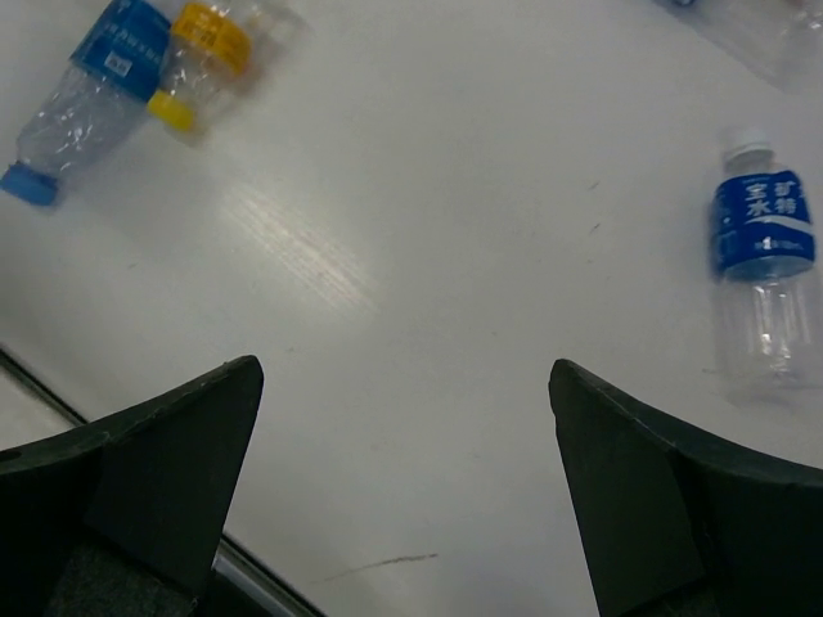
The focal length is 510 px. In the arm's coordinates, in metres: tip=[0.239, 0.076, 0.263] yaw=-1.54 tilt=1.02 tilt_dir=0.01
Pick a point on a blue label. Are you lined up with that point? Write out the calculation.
Blue label: pixel (124, 48)
Where the gripper would land if lowered straight down: (405, 375)
Gap right in the picture ≈ -0.214 m
Gap up in the picture ≈ 0.240 m
Picture right, in the arm's axes = (cos(yaw), sin(yaw)) = (cos(-1.54), sin(-1.54)) = (0.031, -1.000)
Picture up, in the arm's axes = (-sin(yaw), cos(yaw)) = (1.000, 0.031)
Move = gap right · picture right + gap up · picture up = -0.214 · (0.031, -1.000) + 0.240 · (1.000, 0.031) = (0.233, 0.221) m
Goal = tip + move = (0.239, 0.076) + (0.233, 0.221) = (0.472, 0.297) m
Length of the move = √(0.233² + 0.221²) = 0.321 m
Lined up (within 0.02 m)? 0.321 ≥ 0.02, so no
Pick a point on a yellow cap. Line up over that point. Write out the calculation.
Yellow cap: pixel (163, 106)
Where the gripper would land if lowered straight down: (405, 375)
Gap right in the picture ≈ -0.190 m
Gap up in the picture ≈ 0.204 m
Picture right, in the arm's axes = (cos(yaw), sin(yaw)) = (cos(-1.54), sin(-1.54)) = (0.031, -1.000)
Picture up, in the arm's axes = (-sin(yaw), cos(yaw)) = (1.000, 0.031)
Move = gap right · picture right + gap up · picture up = -0.190 · (0.031, -1.000) + 0.204 · (1.000, 0.031) = (0.198, 0.196) m
Goal = tip + move = (0.239, 0.076) + (0.198, 0.196) = (0.437, 0.272) m
Length of the move = √(0.198² + 0.196²) = 0.279 m
Lined up before the move (within 0.02 m)? 0.279 ≥ 0.02, so no
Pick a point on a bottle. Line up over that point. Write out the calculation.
Bottle: pixel (769, 333)
Where the gripper would land if lowered straight down: (405, 375)
Gap right in the picture ≈ 0.296 m
Gap up in the picture ≈ 0.035 m
Picture right, in the arm's axes = (cos(yaw), sin(yaw)) = (cos(-1.54), sin(-1.54)) = (0.031, -1.000)
Picture up, in the arm's axes = (-sin(yaw), cos(yaw)) = (1.000, 0.031)
Move = gap right · picture right + gap up · picture up = 0.296 · (0.031, -1.000) + 0.035 · (1.000, 0.031) = (0.044, -0.295) m
Goal = tip + move = (0.239, 0.076) + (0.044, -0.295) = (0.283, -0.219) m
Length of the move = √(0.044² + (-0.295)²) = 0.298 m
Lined up before the move (within 0.02 m)? 0.298 ≥ 0.02, so no
